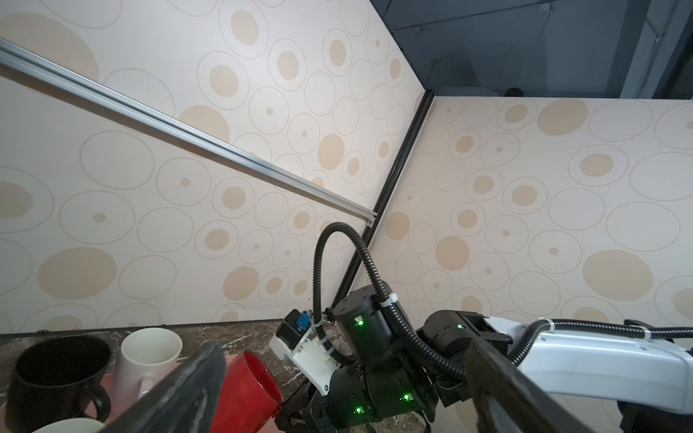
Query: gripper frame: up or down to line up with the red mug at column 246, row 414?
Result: down
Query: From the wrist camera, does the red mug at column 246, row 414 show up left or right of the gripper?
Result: left
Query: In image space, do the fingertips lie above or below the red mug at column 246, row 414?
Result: above
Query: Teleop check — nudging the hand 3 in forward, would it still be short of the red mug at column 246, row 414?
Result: yes
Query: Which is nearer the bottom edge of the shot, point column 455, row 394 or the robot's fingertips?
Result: point column 455, row 394
